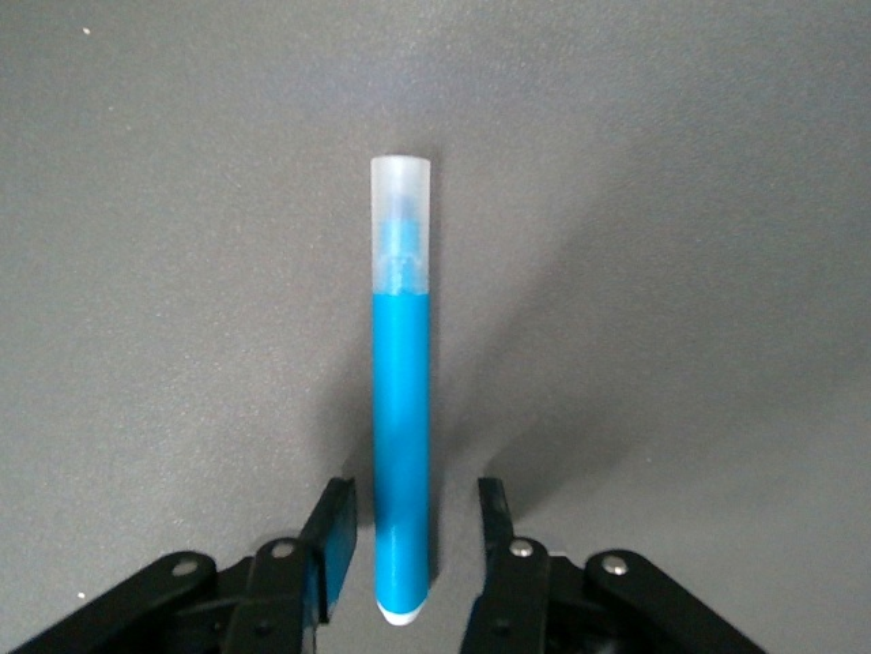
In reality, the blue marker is 1.5 centimeters wide.
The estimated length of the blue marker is 13.2 centimeters.
